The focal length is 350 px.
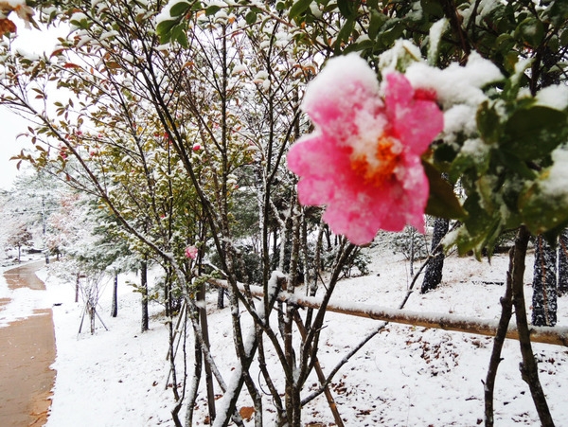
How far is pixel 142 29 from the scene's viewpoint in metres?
1.78

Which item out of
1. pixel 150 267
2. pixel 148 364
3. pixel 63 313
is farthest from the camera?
pixel 63 313

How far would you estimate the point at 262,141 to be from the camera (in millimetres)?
4301

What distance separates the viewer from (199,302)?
9.23 feet

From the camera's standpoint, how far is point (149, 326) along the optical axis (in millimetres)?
11539

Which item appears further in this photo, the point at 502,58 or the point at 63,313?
the point at 63,313

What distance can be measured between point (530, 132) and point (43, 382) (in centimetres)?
953

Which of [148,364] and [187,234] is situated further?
[148,364]

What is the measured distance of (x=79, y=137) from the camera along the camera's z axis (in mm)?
3086

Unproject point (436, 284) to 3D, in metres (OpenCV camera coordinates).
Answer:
(3.38, 1.57, 7.78)

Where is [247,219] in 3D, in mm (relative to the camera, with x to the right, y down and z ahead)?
(-1122, 175, 10836)

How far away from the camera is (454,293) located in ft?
23.5

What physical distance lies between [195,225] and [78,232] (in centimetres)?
1478

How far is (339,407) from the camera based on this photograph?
4.46 m

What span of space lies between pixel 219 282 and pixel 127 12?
1.93 meters

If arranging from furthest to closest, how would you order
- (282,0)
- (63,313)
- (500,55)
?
(63,313)
(282,0)
(500,55)

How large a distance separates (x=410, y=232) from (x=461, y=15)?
23.3 ft

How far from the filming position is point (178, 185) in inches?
122

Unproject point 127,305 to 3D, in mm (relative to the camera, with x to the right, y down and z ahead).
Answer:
(-7116, 4171, 15984)

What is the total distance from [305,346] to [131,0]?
1780mm

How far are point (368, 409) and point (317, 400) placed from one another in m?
0.69

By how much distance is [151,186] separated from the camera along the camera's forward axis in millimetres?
2916

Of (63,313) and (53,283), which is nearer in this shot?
(63,313)
